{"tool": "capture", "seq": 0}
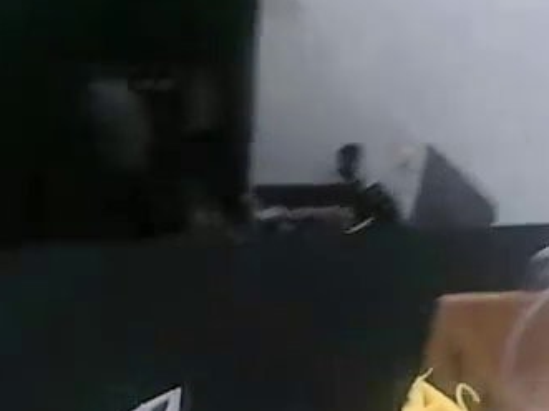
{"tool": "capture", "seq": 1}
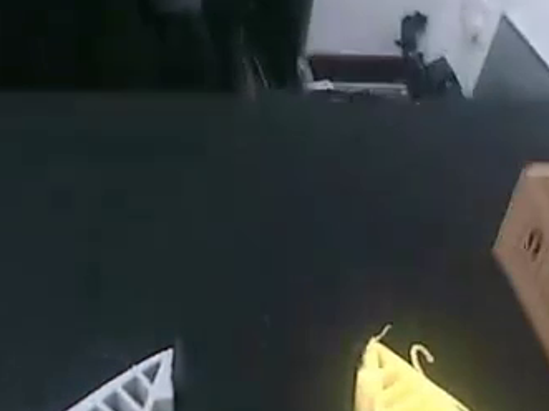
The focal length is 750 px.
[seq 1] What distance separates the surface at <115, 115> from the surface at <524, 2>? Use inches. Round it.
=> 51
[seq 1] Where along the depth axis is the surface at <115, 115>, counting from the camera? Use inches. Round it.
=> 19
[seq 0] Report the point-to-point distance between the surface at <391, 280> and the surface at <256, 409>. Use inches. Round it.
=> 6
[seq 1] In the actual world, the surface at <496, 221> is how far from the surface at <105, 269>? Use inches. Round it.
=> 9
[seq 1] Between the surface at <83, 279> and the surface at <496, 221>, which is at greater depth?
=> surface at <496, 221>
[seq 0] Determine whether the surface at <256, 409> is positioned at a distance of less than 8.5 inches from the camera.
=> nope
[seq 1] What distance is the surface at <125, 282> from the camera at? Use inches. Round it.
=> 14
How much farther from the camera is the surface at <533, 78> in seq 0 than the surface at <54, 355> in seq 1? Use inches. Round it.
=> 35
